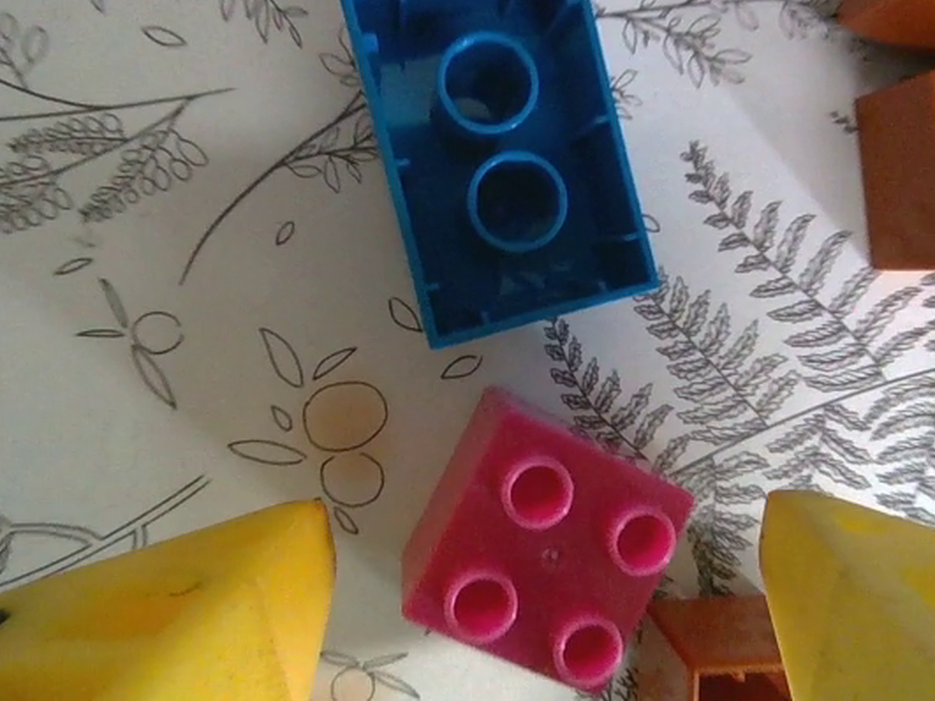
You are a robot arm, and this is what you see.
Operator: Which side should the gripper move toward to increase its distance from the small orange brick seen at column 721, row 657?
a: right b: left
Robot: b: left
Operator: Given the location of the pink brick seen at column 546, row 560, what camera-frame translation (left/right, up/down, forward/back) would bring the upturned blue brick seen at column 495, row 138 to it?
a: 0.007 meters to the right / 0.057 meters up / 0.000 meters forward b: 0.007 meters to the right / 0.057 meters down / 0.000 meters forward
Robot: b: 0.007 meters to the right / 0.057 meters down / 0.000 meters forward
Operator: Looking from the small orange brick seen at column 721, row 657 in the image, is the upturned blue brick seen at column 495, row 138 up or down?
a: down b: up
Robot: b: up
